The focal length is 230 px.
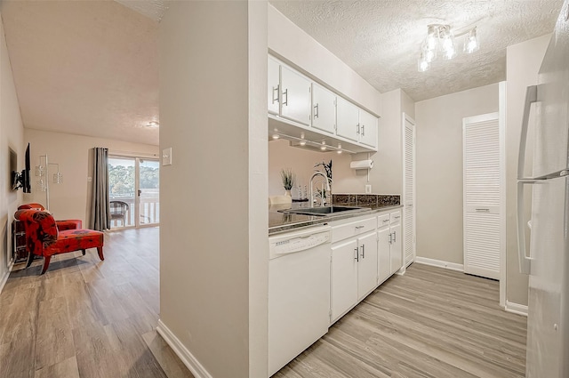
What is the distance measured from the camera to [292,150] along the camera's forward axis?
392 cm

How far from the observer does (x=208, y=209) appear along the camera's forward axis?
124cm

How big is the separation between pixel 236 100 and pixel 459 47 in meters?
2.34

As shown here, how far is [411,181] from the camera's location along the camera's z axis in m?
3.19

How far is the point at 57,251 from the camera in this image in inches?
118

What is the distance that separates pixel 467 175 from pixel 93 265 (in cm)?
525

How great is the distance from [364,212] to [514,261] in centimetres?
145

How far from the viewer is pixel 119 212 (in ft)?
20.2

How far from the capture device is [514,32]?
1.92 meters

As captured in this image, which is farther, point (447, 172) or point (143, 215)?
point (143, 215)

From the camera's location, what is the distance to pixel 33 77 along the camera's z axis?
2.80m

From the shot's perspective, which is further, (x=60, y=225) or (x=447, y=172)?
(x=60, y=225)

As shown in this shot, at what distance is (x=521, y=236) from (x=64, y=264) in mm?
4894

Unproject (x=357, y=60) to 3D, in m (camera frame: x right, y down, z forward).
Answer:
(0.75, -1.32, 2.32)

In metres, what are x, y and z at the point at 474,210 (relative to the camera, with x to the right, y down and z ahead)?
(2.42, 0.27, 2.88)

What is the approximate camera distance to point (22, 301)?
2.17 meters

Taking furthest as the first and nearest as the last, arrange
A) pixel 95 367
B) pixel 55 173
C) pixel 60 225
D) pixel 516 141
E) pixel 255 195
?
pixel 55 173 > pixel 60 225 > pixel 516 141 > pixel 95 367 > pixel 255 195

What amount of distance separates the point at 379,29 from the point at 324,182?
1.94 meters

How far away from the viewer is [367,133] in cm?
291

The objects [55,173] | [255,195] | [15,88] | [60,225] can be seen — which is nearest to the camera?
[255,195]

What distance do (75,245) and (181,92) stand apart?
318 cm

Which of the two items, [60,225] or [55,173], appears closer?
[60,225]

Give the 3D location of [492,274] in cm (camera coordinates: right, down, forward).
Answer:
(251, 103, 273)
